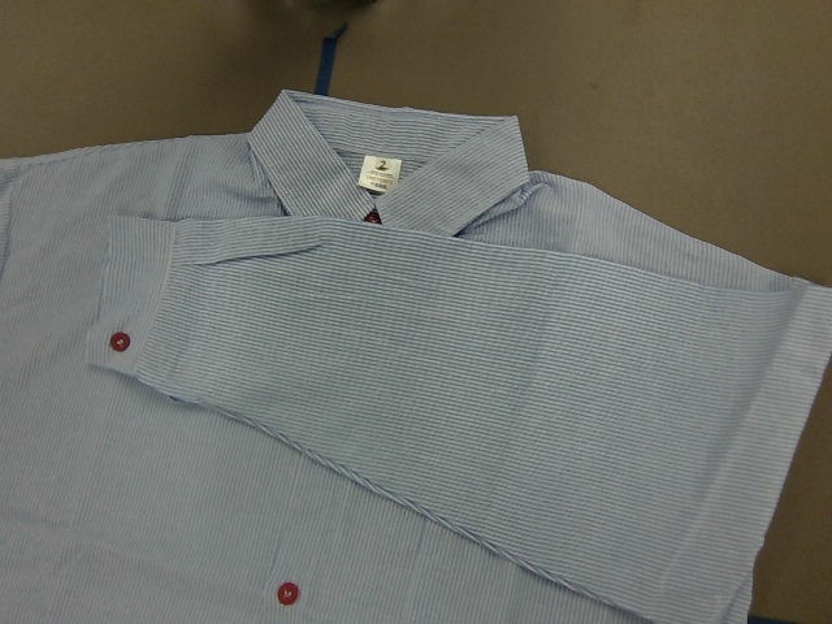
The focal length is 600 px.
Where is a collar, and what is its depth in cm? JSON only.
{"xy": [472, 155], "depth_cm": 39.3}
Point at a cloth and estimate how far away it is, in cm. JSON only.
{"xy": [524, 390], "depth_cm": 36.6}
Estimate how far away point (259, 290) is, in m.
0.397
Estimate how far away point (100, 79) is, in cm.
44.3
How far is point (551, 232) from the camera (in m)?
0.386
